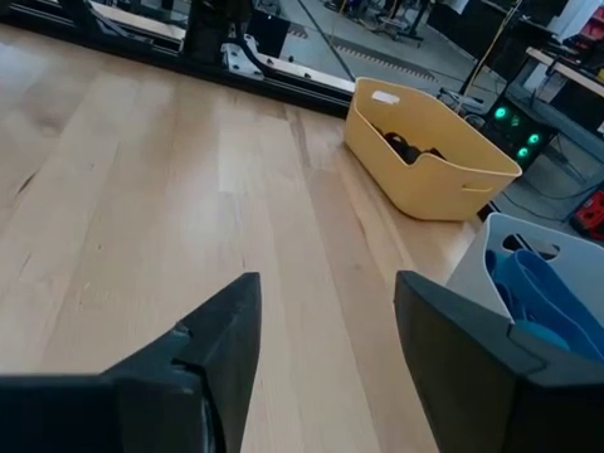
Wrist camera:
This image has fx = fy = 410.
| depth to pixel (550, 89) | 334.1 cm |
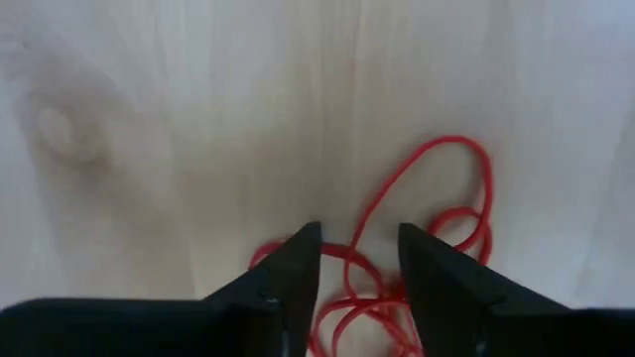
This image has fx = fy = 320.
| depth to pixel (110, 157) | 9.8 cm |
